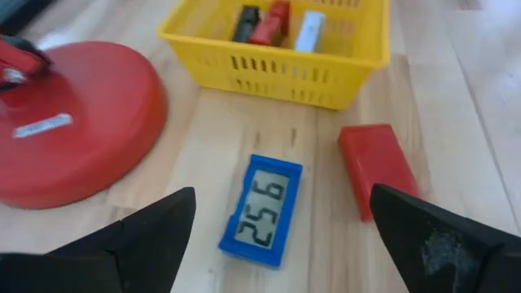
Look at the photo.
Query: Please estimate how far the yellow tray @ [269, 69] lies from the red block @ [379, 168].
Result: 9.5 centimetres
Query: Before I do anything, I need to know how wide the number display @ [262, 210] is.
Result: 3.1 centimetres
Query: Need to know how long the number display @ [262, 210] is before moving on.
Result: 6.1 centimetres
